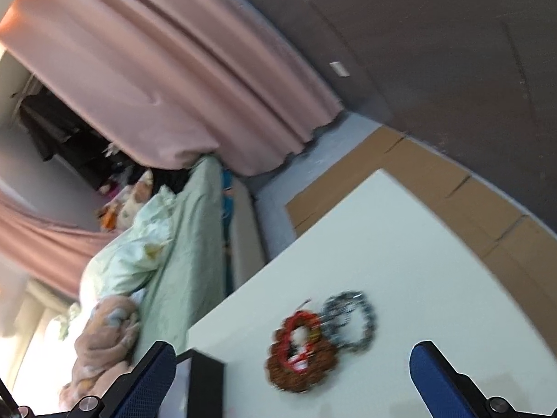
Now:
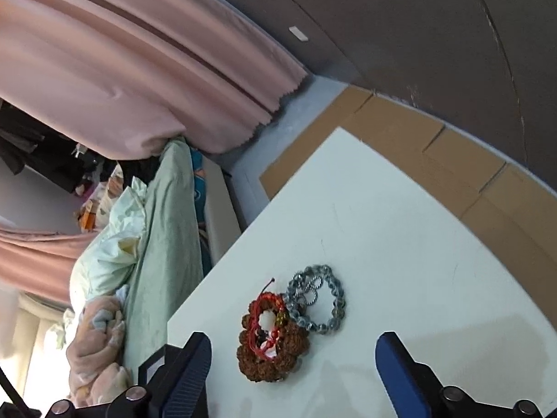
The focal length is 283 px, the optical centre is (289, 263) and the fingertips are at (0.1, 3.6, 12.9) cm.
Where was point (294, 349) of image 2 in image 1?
[325, 363]
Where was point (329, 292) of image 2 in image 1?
[361, 316]
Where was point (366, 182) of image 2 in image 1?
[402, 222]
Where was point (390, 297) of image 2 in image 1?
[416, 324]
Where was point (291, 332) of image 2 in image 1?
[323, 348]
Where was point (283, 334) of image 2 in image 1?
[315, 349]
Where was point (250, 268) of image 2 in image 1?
[284, 287]
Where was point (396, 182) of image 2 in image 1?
[429, 225]
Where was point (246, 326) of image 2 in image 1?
[277, 340]
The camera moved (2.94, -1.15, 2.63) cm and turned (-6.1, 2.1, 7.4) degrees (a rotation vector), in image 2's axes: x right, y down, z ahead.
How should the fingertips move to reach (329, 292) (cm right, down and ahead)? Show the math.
In image 1: (361, 316)
Lens distortion: too large to triangulate
Depth ≈ 25.0 cm
Right of the camera = (x - centre x) · depth / focal length = (329 - 289) · 25.0 / 283 = 3.5 cm
Down from the camera = (y - centre y) · depth / focal length = (292 - 263) · 25.0 / 283 = 2.6 cm
Offset = (right, down, depth) - fingertips = (3.5, 2.6, 25.0) - (0.1, 3.6, 12.9) = (3.4, -1.0, 12.1) cm
If I closed now, would that point be between the fingertips? no
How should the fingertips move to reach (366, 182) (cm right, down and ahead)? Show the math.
In image 1: (402, 222)
Lens distortion: too large to triangulate
Depth ≈ 26.0 cm
Right of the camera ≈ 7.4 cm
Down from the camera ≈ -7.9 cm
Offset = (right, down, depth) - fingertips = (7.4, -7.9, 26.0) - (0.1, 3.6, 12.9) = (7.3, -11.5, 13.1) cm
If I closed now, would that point be between the fingertips? no
